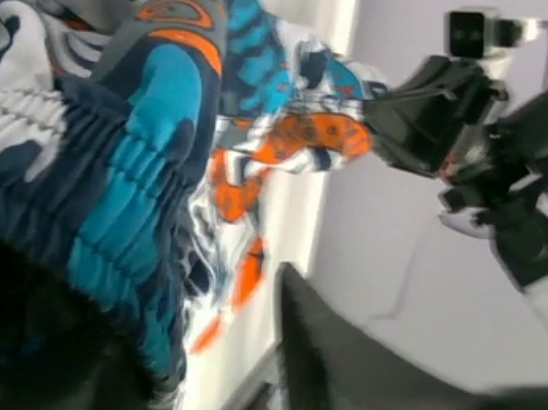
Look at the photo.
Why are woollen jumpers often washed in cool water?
To prevent shrinkage.
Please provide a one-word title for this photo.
Fabric
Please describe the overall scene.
A multicoloured piece of fabric in blue, orange, white and dark tones fills much of the left side and extends towards a dark mechanical device at the upper right. The background is a plain, pale surface, and a blurred dark object appears along the bottom edge.
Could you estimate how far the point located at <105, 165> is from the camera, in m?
0.105
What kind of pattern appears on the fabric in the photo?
The fabric bears irregular, printed patches of several contrasting colours.
